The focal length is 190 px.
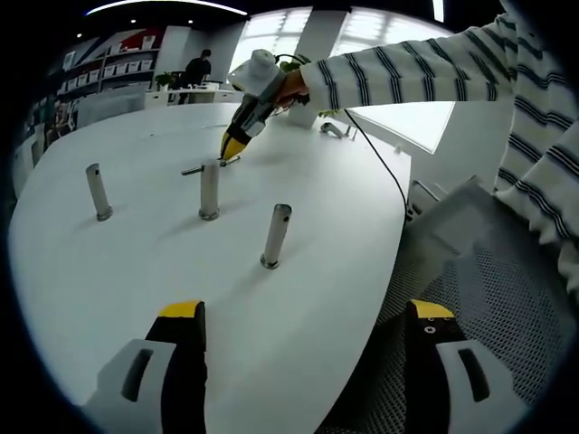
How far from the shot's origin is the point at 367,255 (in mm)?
228

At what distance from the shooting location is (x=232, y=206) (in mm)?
226

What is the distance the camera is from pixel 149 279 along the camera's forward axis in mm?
117

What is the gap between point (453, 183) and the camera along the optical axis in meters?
1.77

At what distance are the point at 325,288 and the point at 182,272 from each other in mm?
130

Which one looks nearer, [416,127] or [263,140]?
[263,140]

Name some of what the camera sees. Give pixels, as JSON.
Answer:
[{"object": "mesh seat", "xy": [470, 262]}]

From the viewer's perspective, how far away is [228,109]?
2.597 feet

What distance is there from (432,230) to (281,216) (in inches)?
10.28

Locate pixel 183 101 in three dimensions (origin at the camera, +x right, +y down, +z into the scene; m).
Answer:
(-2.419, -2.423, 2.759)

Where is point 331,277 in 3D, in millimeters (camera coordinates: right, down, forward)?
(29, 56, 185)

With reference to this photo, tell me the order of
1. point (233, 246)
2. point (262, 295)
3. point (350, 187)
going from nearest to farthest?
point (262, 295) < point (233, 246) < point (350, 187)

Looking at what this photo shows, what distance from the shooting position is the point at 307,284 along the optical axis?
0.17 meters

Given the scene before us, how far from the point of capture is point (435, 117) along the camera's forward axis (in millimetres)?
1626

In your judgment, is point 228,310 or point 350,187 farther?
point 350,187

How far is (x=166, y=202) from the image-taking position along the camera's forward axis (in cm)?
19.3

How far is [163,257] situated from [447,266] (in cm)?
31.1

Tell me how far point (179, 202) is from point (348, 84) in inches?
11.86
